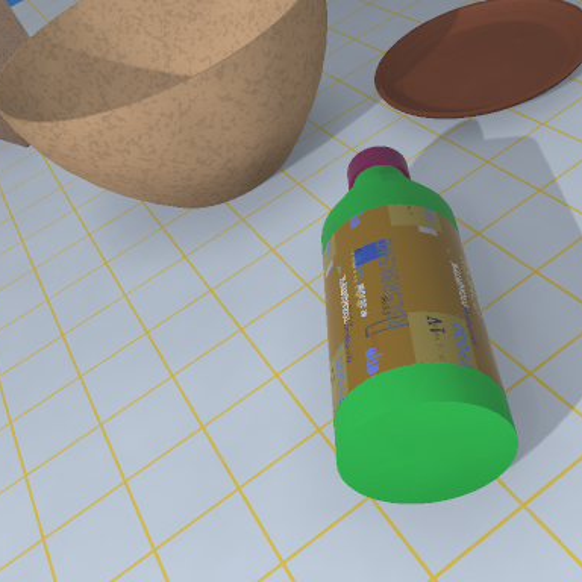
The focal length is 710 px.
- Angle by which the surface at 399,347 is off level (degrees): 2 deg
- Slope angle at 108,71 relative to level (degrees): 66 deg
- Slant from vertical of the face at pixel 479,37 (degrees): 90 deg
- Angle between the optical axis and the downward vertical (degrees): 49 deg
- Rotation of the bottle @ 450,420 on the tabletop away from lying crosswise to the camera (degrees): 89 deg
